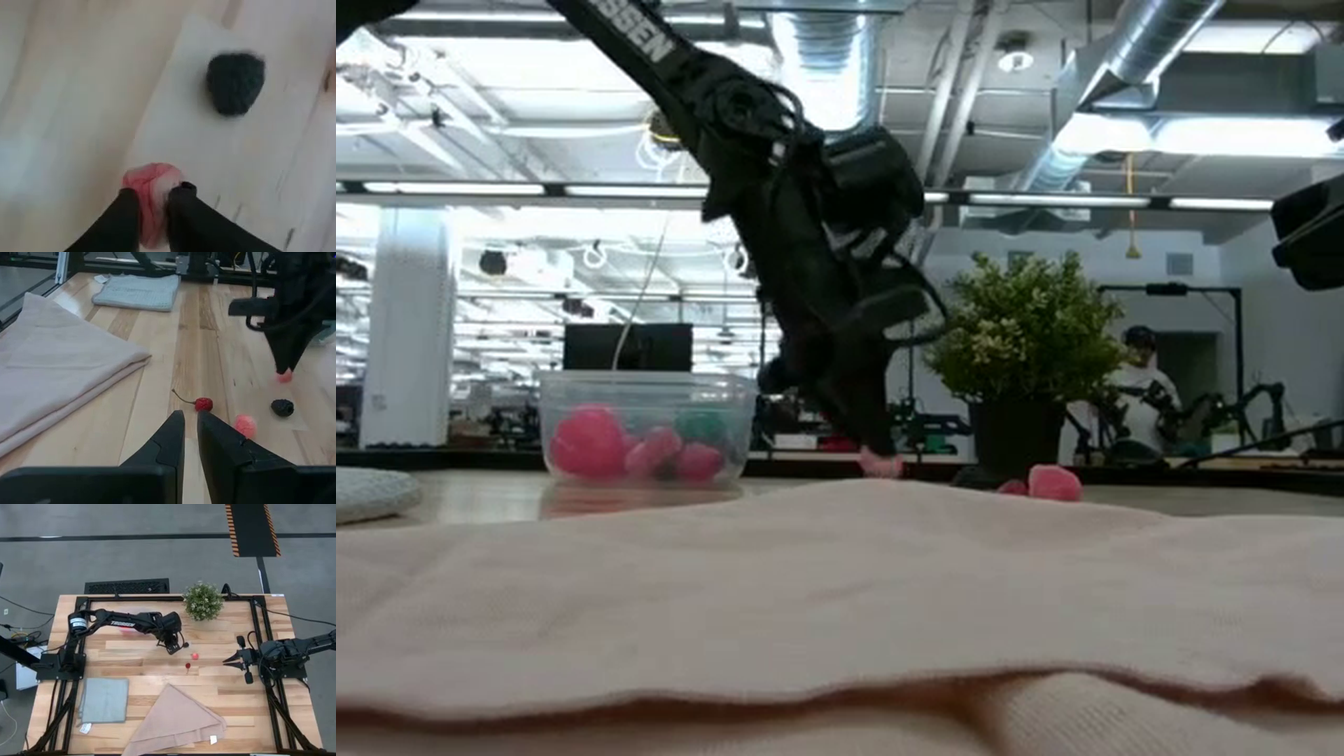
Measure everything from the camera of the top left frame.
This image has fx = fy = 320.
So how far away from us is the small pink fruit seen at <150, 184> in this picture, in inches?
4.2

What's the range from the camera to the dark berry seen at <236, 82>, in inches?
5.4

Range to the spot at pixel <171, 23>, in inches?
5.9

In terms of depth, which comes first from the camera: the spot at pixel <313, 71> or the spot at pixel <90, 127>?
spot at pixel <90, 127>

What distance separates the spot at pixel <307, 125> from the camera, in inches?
6.3

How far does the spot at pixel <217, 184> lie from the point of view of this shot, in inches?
5.7

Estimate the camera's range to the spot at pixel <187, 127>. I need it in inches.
5.7

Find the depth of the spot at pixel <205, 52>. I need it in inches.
6.0

